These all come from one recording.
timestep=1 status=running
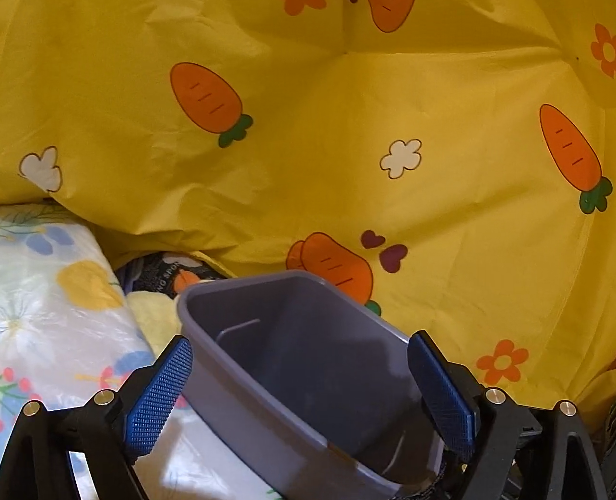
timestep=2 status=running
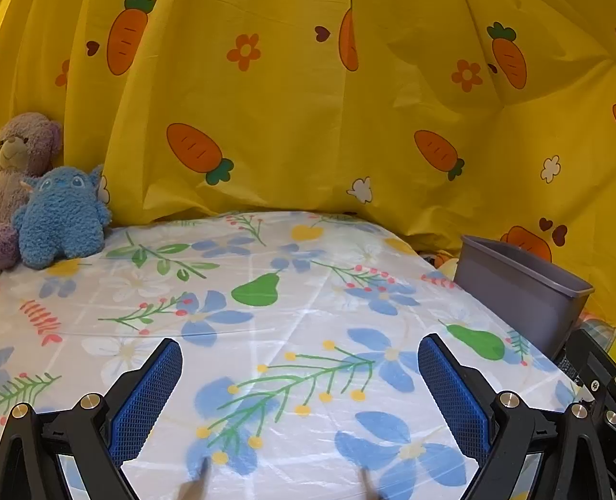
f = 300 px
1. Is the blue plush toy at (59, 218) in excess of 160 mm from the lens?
Yep
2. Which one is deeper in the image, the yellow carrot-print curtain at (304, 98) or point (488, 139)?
Point (488, 139)
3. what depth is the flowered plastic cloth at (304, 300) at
Roughly 363 mm
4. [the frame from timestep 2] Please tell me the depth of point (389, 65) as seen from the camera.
Roughly 561 mm
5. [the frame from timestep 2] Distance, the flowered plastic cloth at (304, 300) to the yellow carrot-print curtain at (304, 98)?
Roughly 358 mm
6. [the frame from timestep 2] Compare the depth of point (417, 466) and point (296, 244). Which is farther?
Point (296, 244)
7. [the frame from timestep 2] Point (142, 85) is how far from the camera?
Roughly 368 mm
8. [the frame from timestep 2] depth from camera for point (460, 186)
Roughly 693 mm
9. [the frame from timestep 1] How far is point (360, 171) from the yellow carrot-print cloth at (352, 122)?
Roughly 86 mm
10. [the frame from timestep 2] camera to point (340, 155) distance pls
Roughly 531 mm
